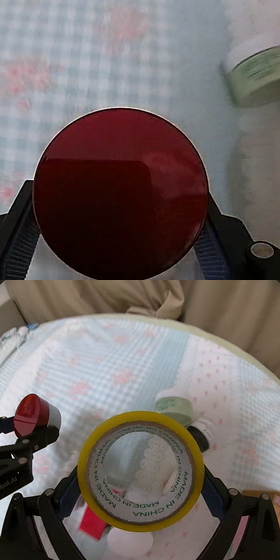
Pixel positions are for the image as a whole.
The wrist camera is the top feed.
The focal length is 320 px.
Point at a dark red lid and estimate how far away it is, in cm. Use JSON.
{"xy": [121, 196], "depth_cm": 8.8}
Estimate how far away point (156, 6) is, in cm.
35.3
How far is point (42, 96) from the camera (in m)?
0.295
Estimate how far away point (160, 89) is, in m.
0.311
